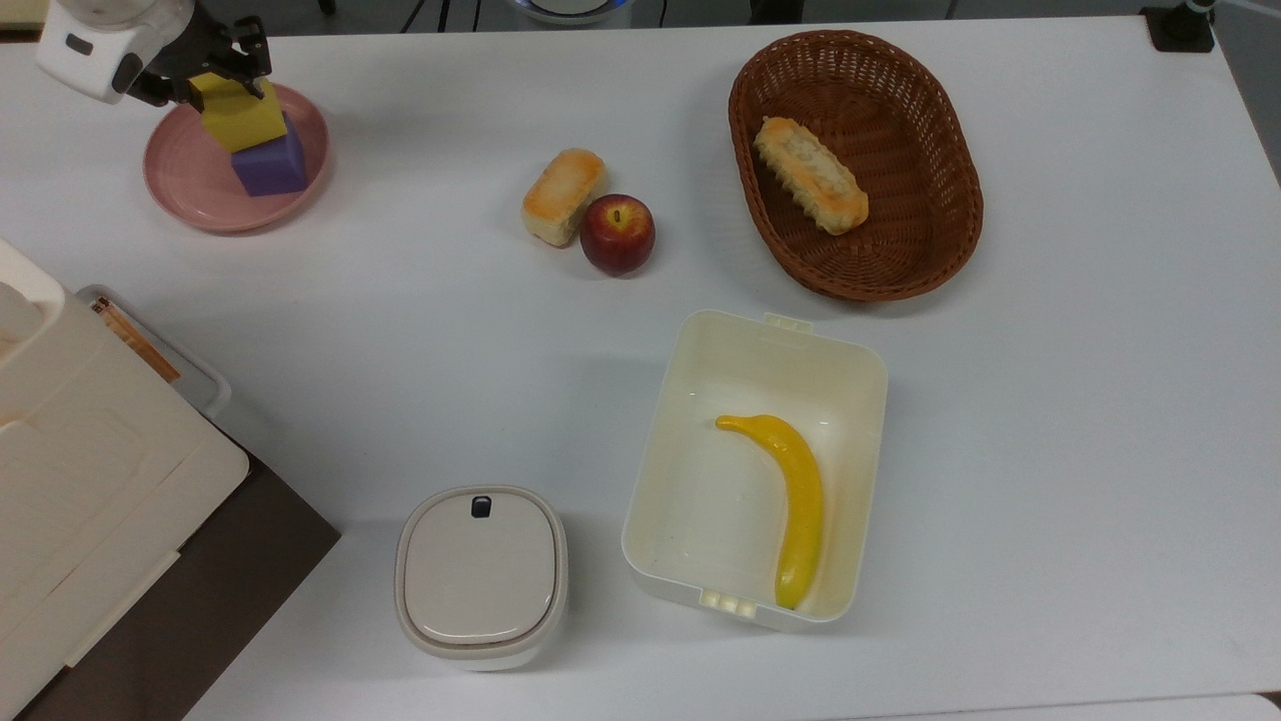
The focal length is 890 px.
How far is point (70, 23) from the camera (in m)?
0.668
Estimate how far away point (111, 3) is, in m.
0.640
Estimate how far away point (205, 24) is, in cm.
74.4
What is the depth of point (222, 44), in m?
0.782
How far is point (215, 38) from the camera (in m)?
0.765
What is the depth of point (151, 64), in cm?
73.9
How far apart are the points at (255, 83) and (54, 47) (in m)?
0.208
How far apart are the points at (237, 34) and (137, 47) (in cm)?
12.5
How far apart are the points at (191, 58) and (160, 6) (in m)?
0.081
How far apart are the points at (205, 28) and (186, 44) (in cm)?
2.6
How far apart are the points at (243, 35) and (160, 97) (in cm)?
10.9
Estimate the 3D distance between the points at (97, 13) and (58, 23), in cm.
4.9
